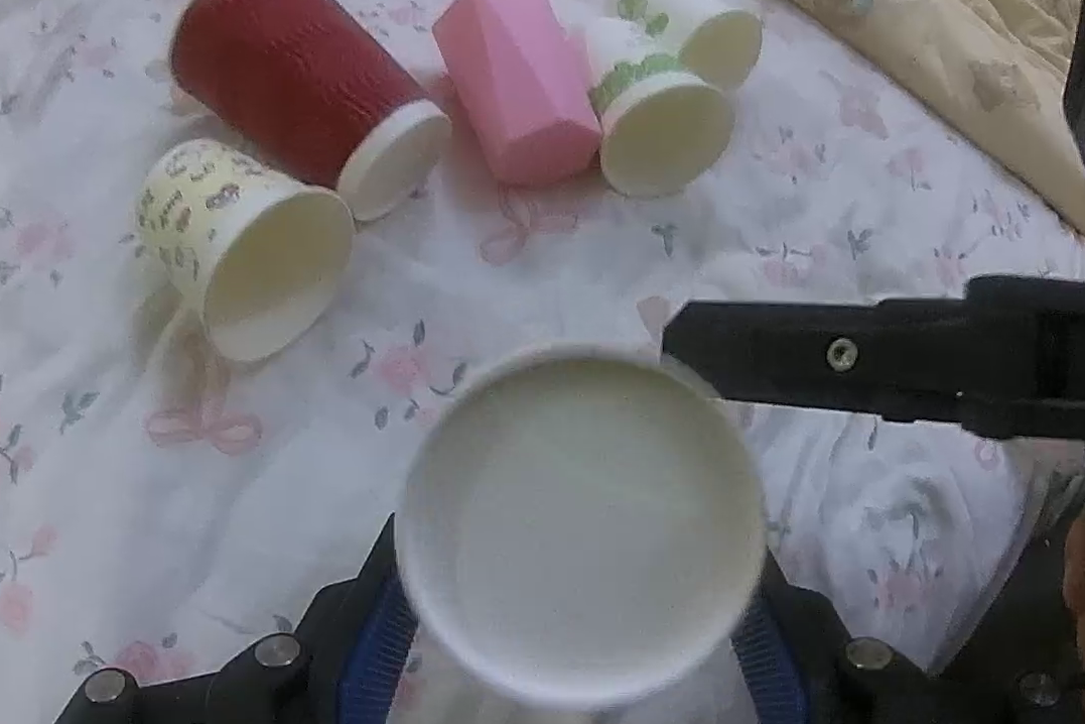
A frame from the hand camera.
Of the two, the Hello Kitty cup and the bed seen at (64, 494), which one is farther back?
The bed
How wide must the gripper open to fit around the Hello Kitty cup?
0.049 metres
Could you tell me how far apart the Hello Kitty cup seen at (580, 526) and the bed really are?
0.222 metres
